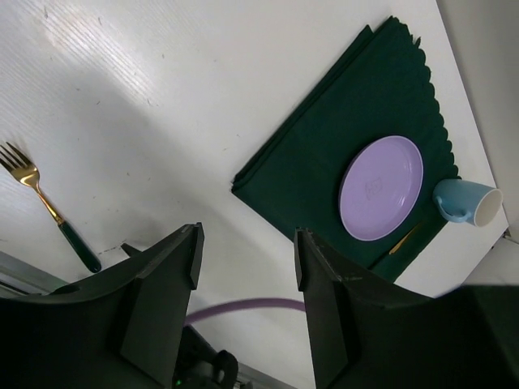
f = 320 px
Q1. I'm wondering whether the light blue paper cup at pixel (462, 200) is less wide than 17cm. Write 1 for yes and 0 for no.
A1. 1

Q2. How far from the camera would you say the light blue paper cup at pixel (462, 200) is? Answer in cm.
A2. Depth: 61.8cm.

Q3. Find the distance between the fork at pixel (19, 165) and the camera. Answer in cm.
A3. Approximately 34.4cm.

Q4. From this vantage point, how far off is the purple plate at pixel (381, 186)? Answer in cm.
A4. It's about 59.9cm away.

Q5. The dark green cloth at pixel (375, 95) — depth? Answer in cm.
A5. It's about 52.1cm away.

